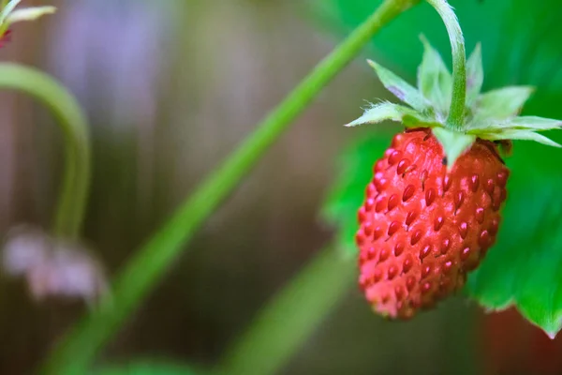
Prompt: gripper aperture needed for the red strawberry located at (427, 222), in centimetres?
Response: My estimate is 1.1 cm.

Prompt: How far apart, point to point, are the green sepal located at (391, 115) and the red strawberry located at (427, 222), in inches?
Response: Estimated: 0.4 in.

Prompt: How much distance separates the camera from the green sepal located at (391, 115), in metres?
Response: About 0.073 m from the camera.

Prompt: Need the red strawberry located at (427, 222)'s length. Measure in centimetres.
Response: 1.6 cm.

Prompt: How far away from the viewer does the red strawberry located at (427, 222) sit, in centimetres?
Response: That's 7.6 cm.

